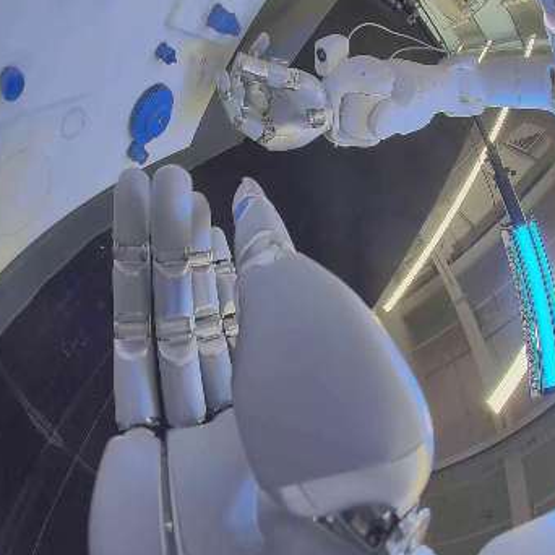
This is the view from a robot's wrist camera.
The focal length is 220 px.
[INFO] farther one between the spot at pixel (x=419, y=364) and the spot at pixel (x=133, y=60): the spot at pixel (x=419, y=364)
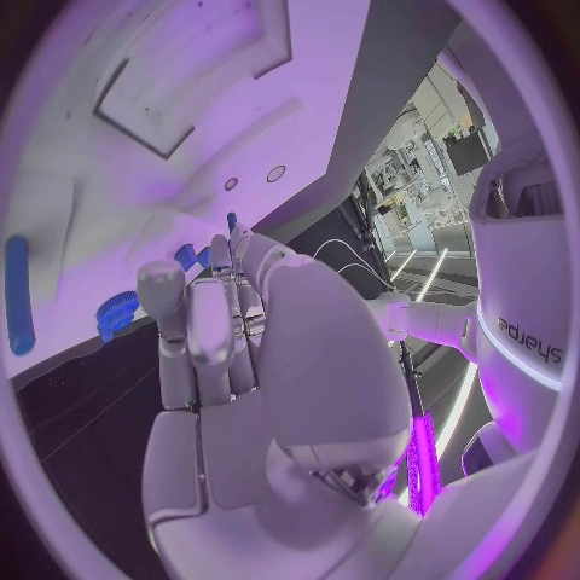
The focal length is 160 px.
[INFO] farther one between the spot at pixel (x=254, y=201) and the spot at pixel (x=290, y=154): the spot at pixel (x=254, y=201)
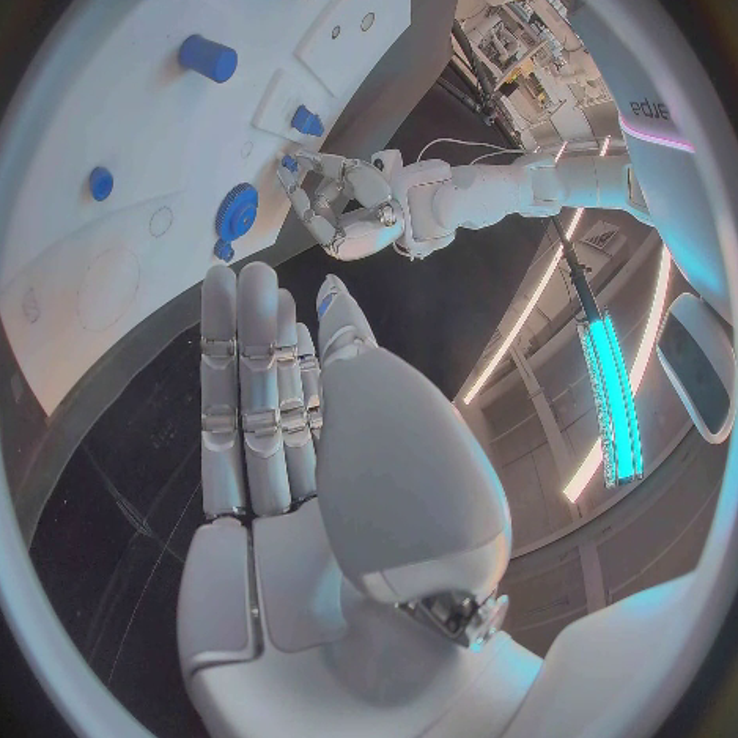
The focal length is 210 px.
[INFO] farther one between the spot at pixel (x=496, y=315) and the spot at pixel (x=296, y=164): the spot at pixel (x=496, y=315)
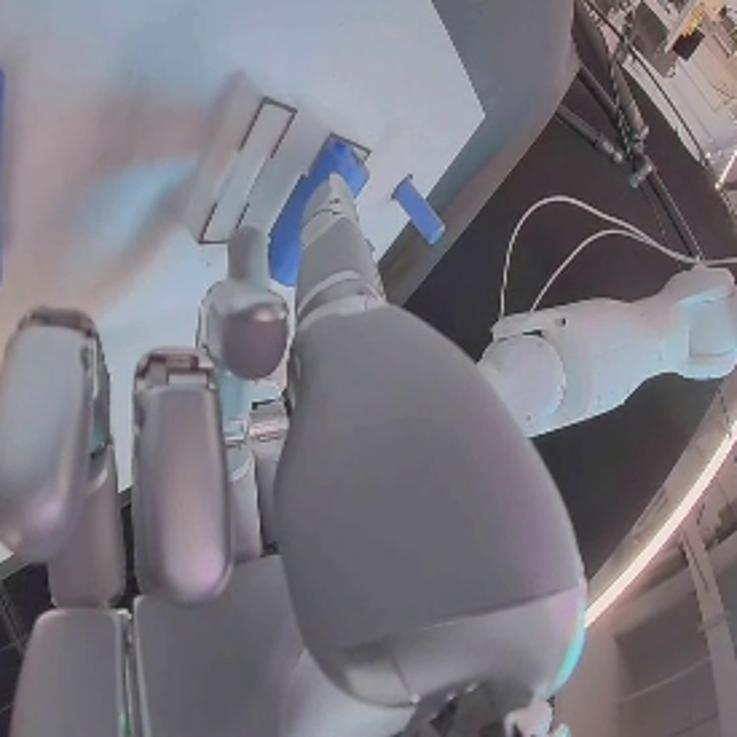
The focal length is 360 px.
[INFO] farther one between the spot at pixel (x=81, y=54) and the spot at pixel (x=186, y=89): the spot at pixel (x=186, y=89)
